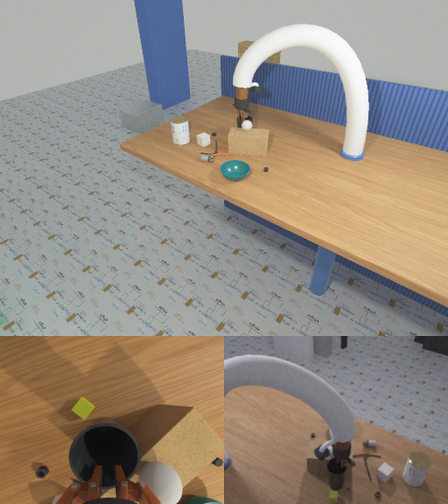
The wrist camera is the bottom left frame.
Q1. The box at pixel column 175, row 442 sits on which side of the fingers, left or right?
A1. Pretty sure it's right.

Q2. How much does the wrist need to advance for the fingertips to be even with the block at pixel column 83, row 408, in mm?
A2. 70 millimeters from the fingertips.

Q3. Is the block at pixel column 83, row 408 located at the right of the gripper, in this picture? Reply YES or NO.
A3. NO

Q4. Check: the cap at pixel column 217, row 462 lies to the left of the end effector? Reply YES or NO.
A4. NO

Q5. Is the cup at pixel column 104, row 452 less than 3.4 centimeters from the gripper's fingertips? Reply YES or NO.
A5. NO

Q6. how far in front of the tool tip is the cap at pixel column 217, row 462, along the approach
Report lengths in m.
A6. 0.094 meters or so.

